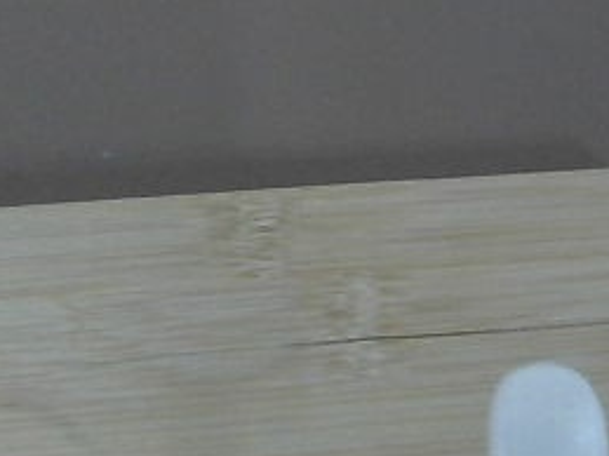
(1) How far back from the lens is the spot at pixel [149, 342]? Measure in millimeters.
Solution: Somewhere near 245 millimeters.
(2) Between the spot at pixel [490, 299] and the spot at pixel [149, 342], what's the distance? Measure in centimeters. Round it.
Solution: Best guess: 7 centimeters.
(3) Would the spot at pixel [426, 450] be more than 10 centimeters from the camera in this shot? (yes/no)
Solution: yes
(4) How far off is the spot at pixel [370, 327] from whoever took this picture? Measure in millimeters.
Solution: 240 millimeters, roughly.
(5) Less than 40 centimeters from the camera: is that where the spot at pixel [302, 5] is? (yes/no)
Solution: yes
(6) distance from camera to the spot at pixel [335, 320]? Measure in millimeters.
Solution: Somewhere near 241 millimeters.
